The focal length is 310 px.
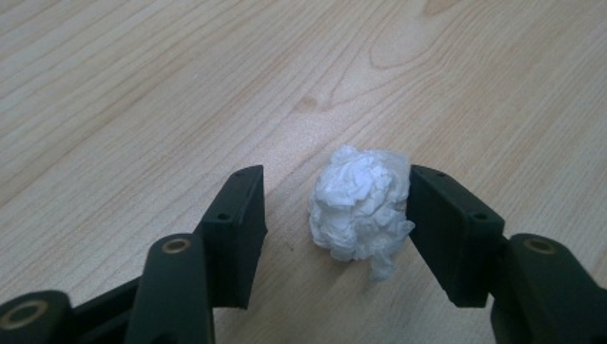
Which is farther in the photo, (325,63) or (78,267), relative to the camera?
(325,63)

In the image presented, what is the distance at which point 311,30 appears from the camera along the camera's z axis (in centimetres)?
14.4

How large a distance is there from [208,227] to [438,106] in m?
0.114

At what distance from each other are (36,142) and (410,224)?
13.9cm

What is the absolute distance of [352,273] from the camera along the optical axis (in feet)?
0.379

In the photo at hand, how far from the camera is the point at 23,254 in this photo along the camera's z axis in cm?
10.7

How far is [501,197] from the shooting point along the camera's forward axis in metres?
0.128

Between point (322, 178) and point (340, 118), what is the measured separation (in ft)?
0.164

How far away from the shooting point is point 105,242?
111 mm

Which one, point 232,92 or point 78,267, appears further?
point 232,92

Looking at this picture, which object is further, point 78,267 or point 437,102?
point 437,102

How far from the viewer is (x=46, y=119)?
122 mm

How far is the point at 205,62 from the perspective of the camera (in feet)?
0.442

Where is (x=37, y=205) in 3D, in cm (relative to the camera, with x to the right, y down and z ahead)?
(-9.7, 1.2, 11.2)

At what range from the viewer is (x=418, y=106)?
0.137 metres

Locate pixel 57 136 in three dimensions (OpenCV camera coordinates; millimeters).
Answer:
(-96, -14, 120)
